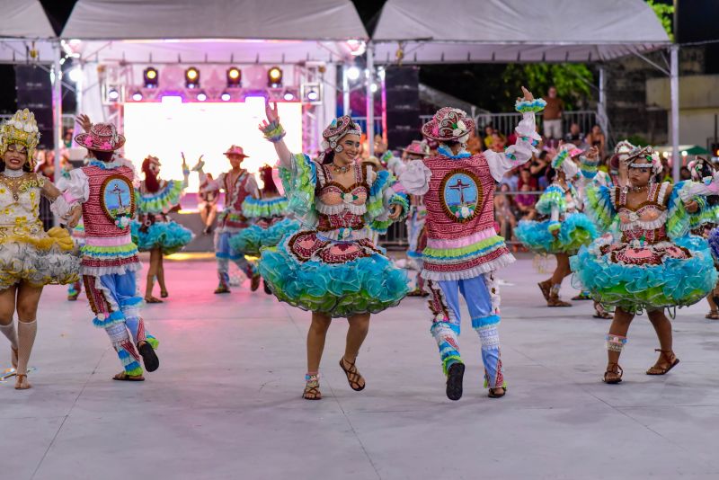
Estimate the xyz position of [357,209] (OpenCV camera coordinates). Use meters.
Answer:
(-0.01, -0.20, 7.06)

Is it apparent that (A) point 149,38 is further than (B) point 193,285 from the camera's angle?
Yes

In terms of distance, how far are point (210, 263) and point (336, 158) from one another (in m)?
11.6

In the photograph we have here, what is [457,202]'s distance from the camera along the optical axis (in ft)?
23.1

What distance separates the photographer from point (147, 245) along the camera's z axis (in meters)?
12.6

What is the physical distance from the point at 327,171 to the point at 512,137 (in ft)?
47.3

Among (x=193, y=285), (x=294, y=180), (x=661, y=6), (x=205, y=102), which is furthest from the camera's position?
(x=661, y=6)

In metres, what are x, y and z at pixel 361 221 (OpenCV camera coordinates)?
(0.01, -0.12, 7.11)

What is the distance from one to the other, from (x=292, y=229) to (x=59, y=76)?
23.2ft

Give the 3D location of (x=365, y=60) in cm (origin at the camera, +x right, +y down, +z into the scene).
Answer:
(12, -372, 2248)

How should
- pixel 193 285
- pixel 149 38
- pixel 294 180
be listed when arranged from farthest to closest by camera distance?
1. pixel 149 38
2. pixel 193 285
3. pixel 294 180

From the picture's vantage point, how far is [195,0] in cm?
1809

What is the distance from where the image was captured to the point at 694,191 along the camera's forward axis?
746cm

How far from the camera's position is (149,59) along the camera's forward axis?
875 inches

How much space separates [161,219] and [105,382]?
17.3ft

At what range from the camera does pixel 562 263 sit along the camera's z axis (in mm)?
12023

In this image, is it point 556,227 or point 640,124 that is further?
point 640,124

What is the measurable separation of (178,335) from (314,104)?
13.3 m

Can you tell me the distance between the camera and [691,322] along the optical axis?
1082cm

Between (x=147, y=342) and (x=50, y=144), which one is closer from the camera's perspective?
(x=147, y=342)

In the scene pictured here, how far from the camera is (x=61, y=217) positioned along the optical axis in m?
7.73

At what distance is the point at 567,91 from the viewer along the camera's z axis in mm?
30516

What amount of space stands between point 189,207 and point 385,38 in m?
6.63
